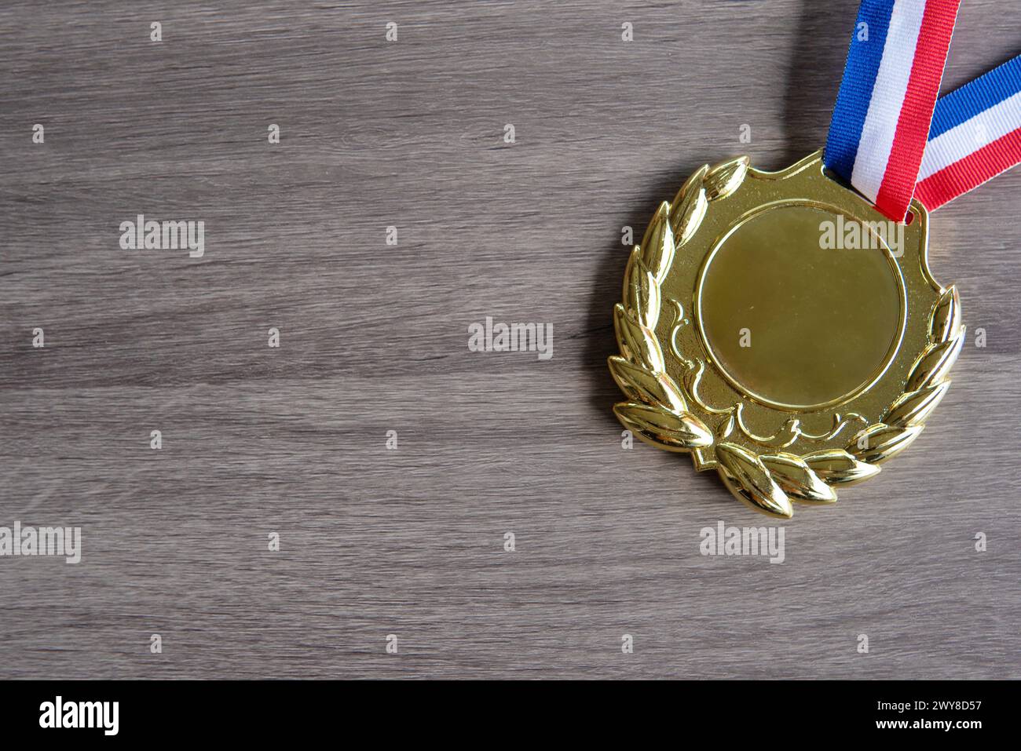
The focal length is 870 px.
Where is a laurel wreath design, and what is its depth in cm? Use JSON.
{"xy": [689, 432], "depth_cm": 17.9}
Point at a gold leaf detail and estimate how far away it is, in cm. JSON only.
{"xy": [664, 427], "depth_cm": 17.9}
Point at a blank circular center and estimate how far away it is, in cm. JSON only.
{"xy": [799, 308], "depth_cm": 17.8}
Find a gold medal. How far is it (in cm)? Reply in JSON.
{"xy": [781, 333], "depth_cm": 17.9}
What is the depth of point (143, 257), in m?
0.188
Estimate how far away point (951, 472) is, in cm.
18.6
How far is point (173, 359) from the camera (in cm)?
18.9
